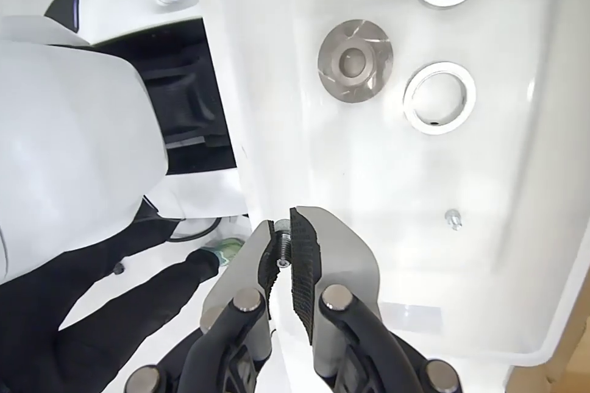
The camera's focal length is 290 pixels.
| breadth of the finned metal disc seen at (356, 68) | 2.2 inches |
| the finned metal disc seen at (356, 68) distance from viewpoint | 8.1 inches |
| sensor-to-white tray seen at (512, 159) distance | 8.7 inches |
